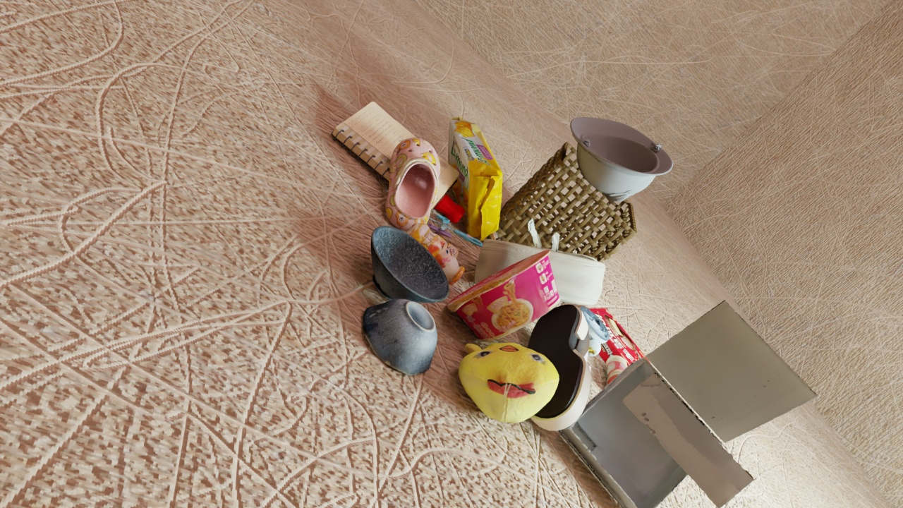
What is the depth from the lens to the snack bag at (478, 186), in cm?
129.7
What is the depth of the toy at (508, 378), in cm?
88.8
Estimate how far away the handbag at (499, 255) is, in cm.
115.6
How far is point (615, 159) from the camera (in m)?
1.25
